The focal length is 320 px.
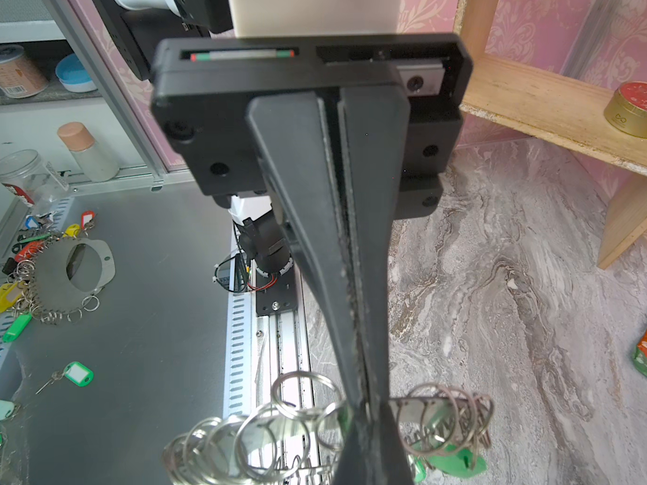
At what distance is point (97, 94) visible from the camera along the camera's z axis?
729 mm

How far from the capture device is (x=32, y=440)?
50.3cm

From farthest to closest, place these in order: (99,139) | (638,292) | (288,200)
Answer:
(99,139)
(638,292)
(288,200)

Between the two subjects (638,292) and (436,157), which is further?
(638,292)

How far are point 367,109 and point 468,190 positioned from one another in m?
0.69

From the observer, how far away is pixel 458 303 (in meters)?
0.54

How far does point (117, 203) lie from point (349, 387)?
827mm

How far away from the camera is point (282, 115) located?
86 mm

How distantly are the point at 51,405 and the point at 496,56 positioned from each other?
950 millimetres

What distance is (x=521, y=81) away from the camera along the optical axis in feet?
1.80

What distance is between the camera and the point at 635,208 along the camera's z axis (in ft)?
1.63

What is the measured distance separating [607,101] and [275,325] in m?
0.70

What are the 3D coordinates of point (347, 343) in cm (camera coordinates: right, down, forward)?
(0.6, 2.3, 7.6)

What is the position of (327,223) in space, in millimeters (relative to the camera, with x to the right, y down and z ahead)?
(2, -4, 81)

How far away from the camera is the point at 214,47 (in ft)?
0.32

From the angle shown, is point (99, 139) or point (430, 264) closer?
point (430, 264)

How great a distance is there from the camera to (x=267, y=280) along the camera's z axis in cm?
60.4

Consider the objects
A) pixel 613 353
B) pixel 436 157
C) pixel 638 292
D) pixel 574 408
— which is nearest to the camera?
pixel 436 157

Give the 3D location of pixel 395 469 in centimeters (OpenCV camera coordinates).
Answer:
(1.6, 4.6, 6.7)

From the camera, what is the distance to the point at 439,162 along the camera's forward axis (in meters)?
0.13

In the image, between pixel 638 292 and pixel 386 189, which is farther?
pixel 638 292

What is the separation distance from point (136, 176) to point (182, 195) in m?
0.13

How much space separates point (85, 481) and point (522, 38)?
1065 millimetres
